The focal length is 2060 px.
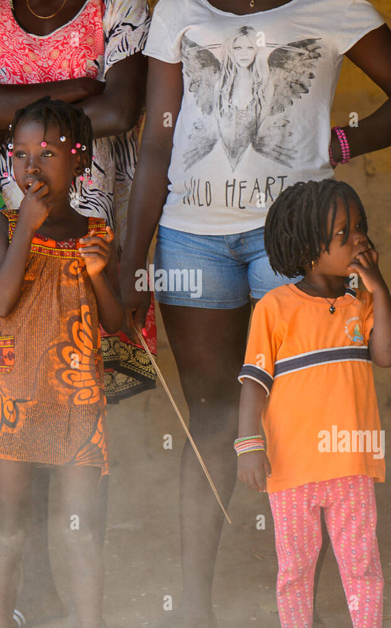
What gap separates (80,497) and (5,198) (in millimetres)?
1056

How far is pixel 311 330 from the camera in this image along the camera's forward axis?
497cm

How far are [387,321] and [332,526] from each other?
1.68 feet

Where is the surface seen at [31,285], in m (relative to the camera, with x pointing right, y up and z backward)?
(-0.40, 0.07, -5.03)

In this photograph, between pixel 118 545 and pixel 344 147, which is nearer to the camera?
pixel 344 147

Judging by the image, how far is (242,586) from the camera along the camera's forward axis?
21.5ft

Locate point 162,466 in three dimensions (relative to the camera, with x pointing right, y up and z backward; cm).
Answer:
(-14, -66, -884)

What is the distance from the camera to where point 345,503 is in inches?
193

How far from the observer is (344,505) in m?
4.90

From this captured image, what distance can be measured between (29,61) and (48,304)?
0.94m

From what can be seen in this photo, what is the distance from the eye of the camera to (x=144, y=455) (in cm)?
890

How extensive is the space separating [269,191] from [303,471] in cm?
76

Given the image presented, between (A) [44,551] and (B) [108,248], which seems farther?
(A) [44,551]

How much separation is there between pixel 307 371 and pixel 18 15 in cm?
148

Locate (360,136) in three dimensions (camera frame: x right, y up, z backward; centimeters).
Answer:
(44, 48, -554)

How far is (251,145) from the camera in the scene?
5.24 meters

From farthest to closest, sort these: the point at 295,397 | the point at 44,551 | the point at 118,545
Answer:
1. the point at 118,545
2. the point at 44,551
3. the point at 295,397

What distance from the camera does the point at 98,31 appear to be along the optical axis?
568cm

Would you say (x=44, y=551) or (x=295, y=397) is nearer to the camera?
(x=295, y=397)

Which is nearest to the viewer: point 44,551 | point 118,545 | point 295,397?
point 295,397

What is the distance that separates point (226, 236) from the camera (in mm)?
5263

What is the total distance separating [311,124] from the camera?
5.26 metres

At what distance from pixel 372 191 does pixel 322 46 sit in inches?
139
